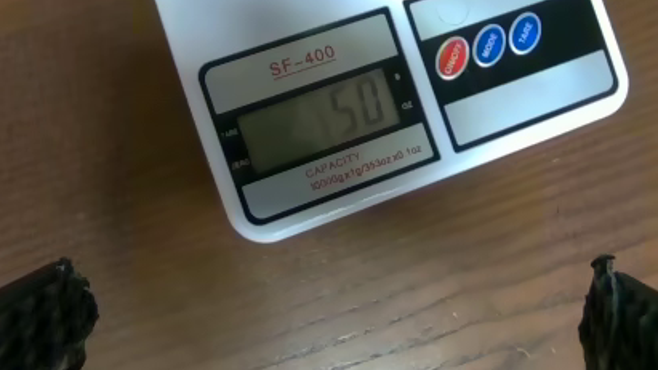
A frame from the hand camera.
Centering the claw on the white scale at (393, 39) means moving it two centimetres right and two centimetres up.
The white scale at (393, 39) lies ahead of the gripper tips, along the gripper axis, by ten centimetres.
